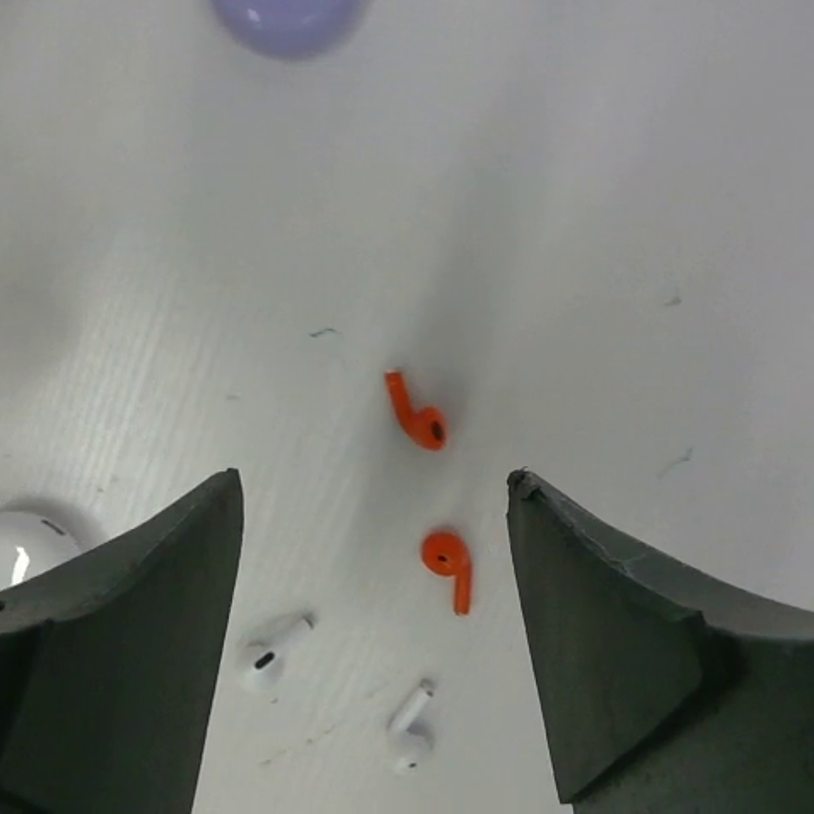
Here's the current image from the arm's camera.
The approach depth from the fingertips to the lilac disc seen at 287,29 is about 141 mm.
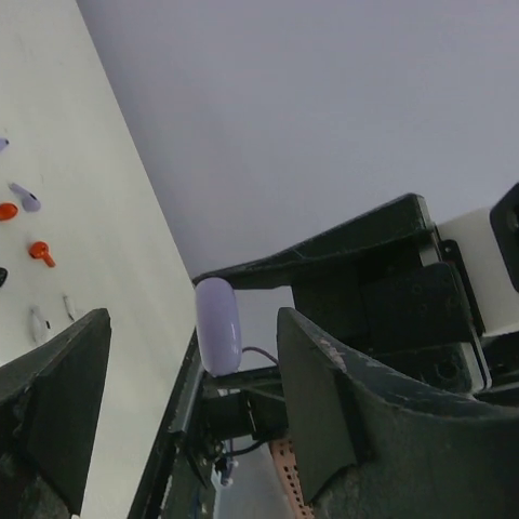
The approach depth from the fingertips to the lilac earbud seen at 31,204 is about 202 mm.
